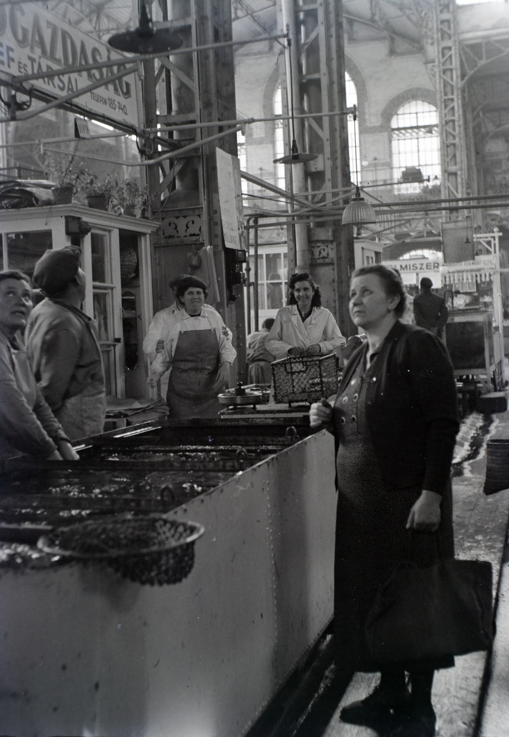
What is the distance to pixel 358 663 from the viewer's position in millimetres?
2926

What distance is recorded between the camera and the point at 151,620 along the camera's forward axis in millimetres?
1947

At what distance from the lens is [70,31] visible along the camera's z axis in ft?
19.8

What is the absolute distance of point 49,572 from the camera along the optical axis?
1.78 m

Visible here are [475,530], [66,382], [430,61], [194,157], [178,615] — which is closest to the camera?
[178,615]

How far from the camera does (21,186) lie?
6.93m

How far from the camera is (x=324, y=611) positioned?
3.58 metres

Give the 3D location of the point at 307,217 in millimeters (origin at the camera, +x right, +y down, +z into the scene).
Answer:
(864, -2459, 11867)

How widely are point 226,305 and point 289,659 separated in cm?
470

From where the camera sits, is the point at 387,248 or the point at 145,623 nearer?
the point at 145,623

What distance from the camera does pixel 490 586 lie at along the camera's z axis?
261 cm

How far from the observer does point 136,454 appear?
10.3 ft

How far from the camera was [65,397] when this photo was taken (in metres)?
3.90

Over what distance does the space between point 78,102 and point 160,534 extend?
5214mm

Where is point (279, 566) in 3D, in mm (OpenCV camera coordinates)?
(99, 793, 2910)

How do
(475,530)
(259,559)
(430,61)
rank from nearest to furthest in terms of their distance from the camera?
(259,559)
(475,530)
(430,61)

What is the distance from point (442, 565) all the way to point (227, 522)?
0.82 m

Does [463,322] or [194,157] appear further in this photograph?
[463,322]

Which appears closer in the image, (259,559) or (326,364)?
(259,559)

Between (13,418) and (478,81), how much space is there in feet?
101

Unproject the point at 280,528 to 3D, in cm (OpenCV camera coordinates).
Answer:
(11, 65, 295)

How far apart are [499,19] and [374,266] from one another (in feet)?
84.8

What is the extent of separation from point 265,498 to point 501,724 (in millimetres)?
1364
